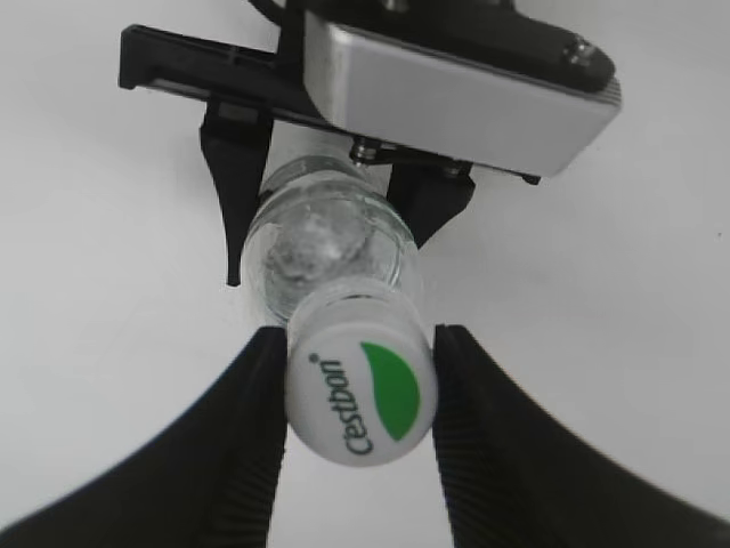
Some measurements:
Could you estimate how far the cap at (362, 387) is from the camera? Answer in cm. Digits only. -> 10.6
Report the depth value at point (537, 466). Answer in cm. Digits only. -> 7.1
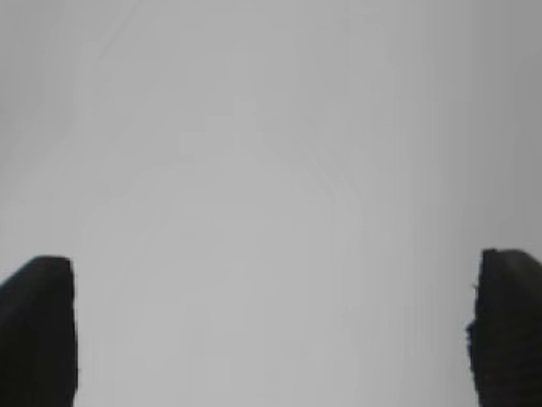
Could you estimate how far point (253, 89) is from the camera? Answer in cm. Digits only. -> 36.4
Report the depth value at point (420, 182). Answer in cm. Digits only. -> 35.9
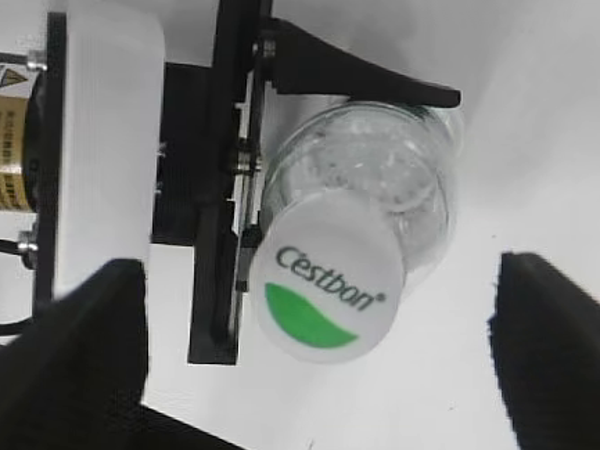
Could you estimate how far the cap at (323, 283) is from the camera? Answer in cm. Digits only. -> 13.7
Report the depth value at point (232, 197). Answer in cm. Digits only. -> 25.7
